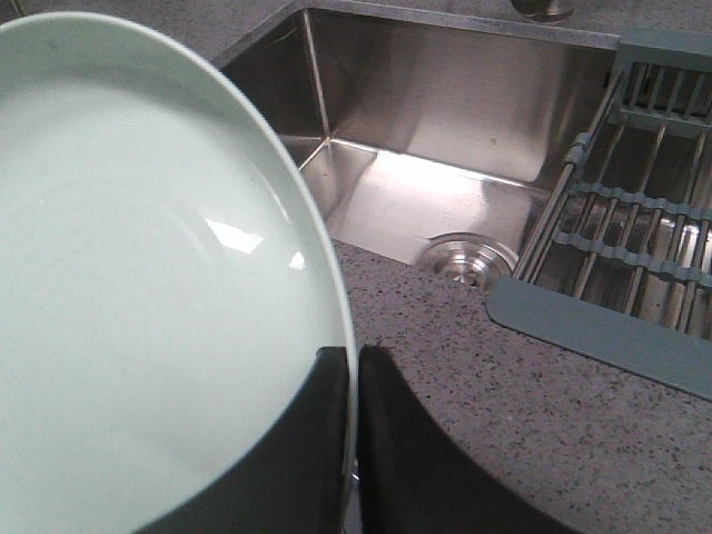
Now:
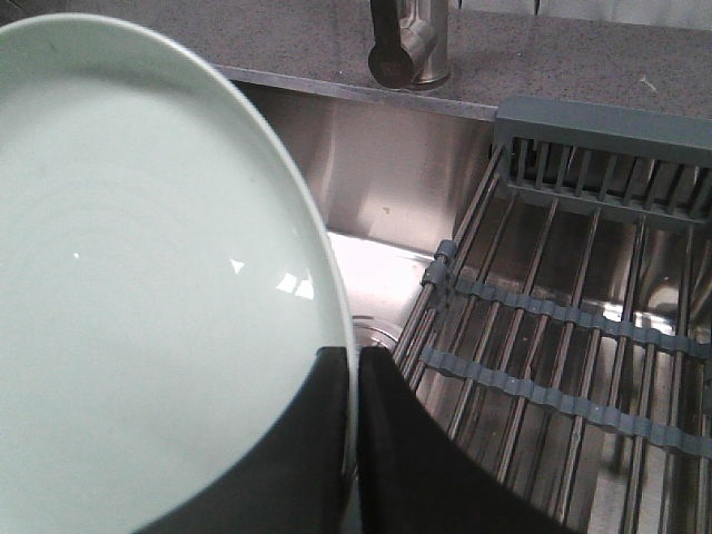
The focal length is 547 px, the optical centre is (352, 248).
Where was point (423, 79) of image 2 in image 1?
[549, 12]
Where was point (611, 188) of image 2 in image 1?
out of view
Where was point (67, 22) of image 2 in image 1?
moved
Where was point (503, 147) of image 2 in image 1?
[622, 72]
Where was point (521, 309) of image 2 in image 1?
[637, 204]
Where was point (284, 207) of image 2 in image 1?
moved
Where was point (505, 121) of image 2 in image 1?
[629, 47]
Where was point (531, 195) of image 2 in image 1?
[641, 119]
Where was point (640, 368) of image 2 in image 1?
out of view
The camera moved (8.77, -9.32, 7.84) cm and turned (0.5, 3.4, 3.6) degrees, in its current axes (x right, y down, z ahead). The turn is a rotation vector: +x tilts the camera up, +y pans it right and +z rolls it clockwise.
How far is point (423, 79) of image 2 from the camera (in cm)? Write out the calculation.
In image 1: (549, 12)
Lens distortion: small
With the camera's turn undone = (549, 12) rotated by (-0.5, -3.4, -3.6) degrees = (498, 11)
Disparity in x = 498 - 423 = 75 px
Pixels from centre = 498 - 352 = 146 px
Depth = (focal length · move right - pixels from centre · move ahead) / disparity = (547 · 8.77 - 146 · 7.84) / 75 = (4797.19 - 1144.64) / 75 = 3652.55 / 75 = 48.7 cm
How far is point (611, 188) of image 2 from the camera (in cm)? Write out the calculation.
In image 1: out of view, so can't triangulate
Depth by eye ≈ 46.3 cm
